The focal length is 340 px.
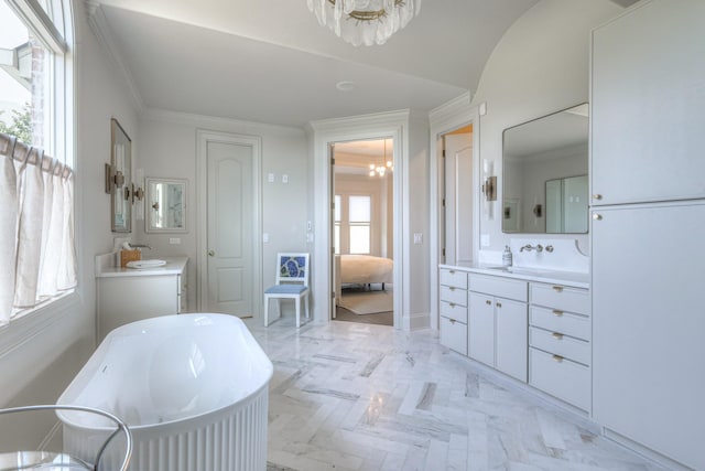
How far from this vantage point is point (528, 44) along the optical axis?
2.72m

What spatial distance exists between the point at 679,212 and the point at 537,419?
138 centimetres

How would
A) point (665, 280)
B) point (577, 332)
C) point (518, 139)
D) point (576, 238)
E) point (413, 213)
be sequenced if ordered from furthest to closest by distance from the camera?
point (413, 213) → point (518, 139) → point (576, 238) → point (577, 332) → point (665, 280)

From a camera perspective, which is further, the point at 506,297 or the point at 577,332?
the point at 506,297

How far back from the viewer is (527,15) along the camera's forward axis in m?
2.68

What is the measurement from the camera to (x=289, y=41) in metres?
2.53

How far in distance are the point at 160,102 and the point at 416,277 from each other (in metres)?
3.43

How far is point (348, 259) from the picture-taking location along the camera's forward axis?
615cm

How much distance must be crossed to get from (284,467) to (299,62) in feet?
9.17

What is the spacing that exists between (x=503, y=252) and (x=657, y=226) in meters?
1.37

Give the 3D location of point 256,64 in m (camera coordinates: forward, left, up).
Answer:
(2.81, 0.80, 1.43)

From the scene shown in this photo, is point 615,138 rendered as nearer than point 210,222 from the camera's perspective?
Yes

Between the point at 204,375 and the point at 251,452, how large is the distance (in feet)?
3.04

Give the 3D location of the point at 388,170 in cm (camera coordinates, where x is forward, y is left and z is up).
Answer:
(796, -85, 154)

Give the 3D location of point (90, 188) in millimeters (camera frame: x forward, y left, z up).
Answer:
(2154, 1675, 303)

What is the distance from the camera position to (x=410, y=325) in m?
3.89

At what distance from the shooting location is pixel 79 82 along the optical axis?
1955mm

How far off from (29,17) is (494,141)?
321 cm

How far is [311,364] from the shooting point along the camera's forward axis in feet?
9.61

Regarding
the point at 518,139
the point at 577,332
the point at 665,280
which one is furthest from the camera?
the point at 518,139

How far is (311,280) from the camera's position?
174 inches

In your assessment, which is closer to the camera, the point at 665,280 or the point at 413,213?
the point at 665,280

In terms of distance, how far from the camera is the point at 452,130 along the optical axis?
3.70 meters
